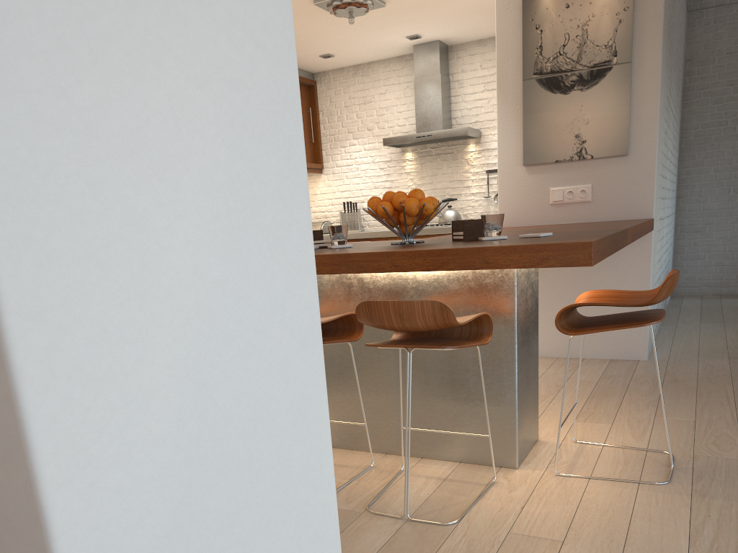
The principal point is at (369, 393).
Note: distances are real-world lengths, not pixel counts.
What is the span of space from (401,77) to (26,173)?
755 cm

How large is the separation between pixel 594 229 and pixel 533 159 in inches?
63.0

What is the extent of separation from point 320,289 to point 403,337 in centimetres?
55

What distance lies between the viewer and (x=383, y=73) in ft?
23.8

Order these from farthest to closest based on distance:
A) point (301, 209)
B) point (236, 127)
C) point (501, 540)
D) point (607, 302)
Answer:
point (607, 302) > point (501, 540) > point (301, 209) > point (236, 127)

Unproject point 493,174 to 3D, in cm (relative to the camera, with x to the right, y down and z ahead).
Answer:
(138, -244, 699)

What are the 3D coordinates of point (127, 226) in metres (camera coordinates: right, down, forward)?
(-0.22, -0.15, 0.57)

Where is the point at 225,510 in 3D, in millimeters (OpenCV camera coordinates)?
(-162, 133, 710)

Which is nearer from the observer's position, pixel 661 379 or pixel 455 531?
pixel 455 531

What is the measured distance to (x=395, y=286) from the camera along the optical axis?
261 cm

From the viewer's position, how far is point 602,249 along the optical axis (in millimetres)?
2020

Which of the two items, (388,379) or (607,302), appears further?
(388,379)

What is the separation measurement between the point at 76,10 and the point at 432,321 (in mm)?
1576

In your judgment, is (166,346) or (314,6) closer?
(166,346)

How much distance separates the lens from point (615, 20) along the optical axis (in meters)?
3.76

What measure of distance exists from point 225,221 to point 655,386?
3.43m

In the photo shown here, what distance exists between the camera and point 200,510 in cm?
67

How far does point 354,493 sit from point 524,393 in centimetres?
81

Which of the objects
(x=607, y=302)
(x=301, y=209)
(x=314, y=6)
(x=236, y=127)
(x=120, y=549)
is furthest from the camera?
(x=314, y=6)

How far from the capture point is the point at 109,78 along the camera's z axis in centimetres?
54

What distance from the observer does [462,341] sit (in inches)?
87.2

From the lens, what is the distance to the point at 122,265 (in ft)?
1.85

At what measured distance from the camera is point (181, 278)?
628 mm
